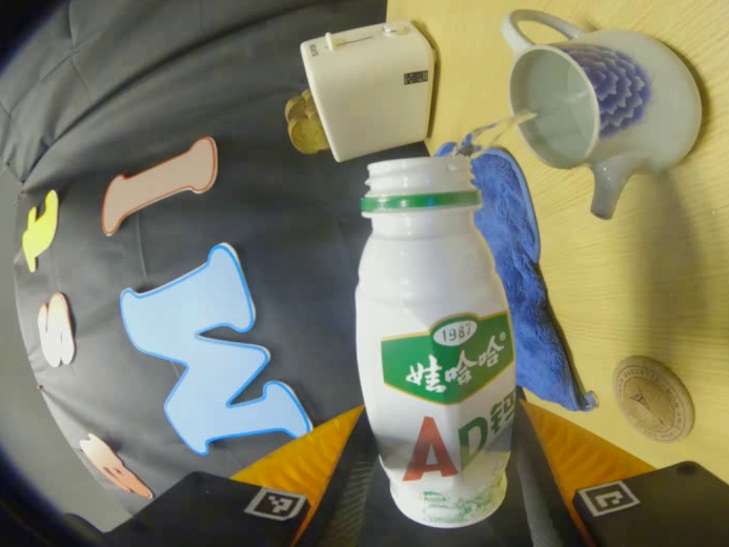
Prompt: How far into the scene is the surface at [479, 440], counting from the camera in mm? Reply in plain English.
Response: The surface at [479, 440] appears at a camera distance of 95 mm.

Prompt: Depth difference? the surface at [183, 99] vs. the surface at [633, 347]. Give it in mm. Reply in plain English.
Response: The front-to-back separation from the surface at [633, 347] back to the surface at [183, 99] is 325 mm.

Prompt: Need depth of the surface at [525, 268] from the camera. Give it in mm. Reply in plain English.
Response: Seen from the camera, the surface at [525, 268] lies at a depth of 343 mm.

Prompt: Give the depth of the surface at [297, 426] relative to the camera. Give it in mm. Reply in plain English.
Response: The surface at [297, 426] lies at roughly 465 mm from the camera.

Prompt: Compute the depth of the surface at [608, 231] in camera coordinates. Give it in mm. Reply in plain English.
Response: Relative to the camera, the surface at [608, 231] sits at a depth of 207 mm.

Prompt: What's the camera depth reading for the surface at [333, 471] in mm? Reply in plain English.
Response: From the lens, the surface at [333, 471] is about 89 mm away.

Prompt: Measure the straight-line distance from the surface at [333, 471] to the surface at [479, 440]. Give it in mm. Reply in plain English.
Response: Between the surface at [333, 471] and the surface at [479, 440], the distance is 50 mm.

